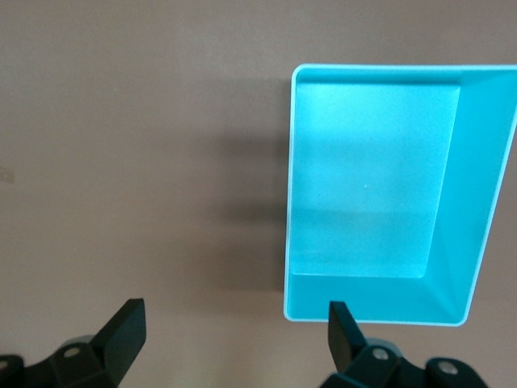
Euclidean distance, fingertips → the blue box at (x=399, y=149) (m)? About 0.371 meters.
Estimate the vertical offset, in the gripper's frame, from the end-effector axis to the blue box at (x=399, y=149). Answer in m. Up: 0.092 meters.
